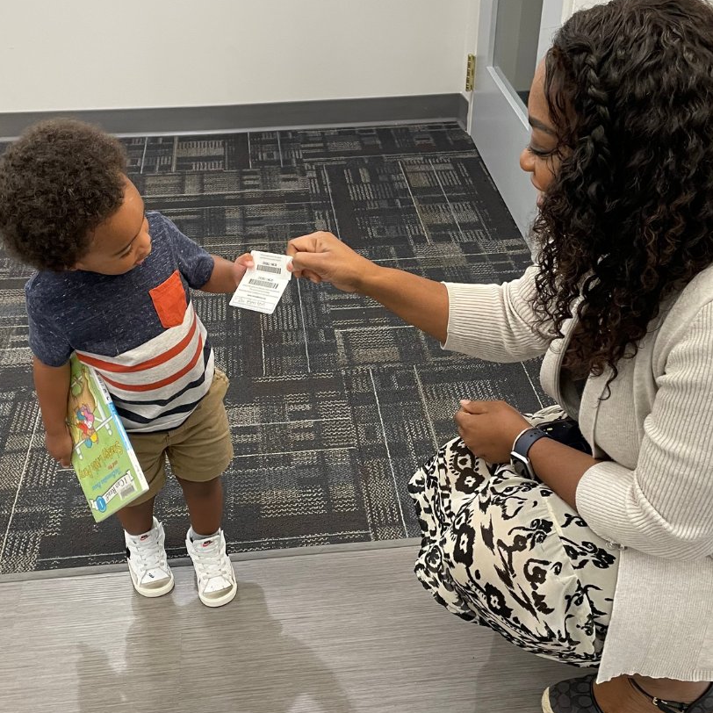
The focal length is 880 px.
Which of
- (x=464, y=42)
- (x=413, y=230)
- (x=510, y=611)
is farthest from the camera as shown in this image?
(x=464, y=42)

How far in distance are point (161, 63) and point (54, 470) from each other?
70.3 inches

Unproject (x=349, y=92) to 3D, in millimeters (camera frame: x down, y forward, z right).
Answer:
(-959, 3199, -25)

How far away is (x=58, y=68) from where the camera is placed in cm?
303

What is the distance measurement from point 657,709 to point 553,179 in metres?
0.81

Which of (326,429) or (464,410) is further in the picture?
(326,429)

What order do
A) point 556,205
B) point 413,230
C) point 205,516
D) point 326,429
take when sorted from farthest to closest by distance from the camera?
point 413,230 → point 326,429 → point 205,516 → point 556,205

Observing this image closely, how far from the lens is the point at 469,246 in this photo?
2.55 metres

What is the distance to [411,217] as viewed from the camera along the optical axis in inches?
106

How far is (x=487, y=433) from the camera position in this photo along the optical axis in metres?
1.25

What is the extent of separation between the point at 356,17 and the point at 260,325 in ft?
4.52

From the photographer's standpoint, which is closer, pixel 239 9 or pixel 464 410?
pixel 464 410

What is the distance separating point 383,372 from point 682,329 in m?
1.16

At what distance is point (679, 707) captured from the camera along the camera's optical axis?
50.4 inches

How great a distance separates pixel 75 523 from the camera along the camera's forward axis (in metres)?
1.68

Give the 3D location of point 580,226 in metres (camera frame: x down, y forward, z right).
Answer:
(-0.14, 0.95, 0.24)

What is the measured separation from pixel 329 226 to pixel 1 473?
4.14 feet

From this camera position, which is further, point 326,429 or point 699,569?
point 326,429

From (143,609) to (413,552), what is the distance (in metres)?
0.49

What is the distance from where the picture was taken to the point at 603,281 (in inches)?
39.5

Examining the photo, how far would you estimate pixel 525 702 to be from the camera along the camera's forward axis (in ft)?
4.50

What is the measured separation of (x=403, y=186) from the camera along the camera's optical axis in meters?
2.86

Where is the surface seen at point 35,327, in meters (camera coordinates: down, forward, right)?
(-0.04, 1.18, -0.44)
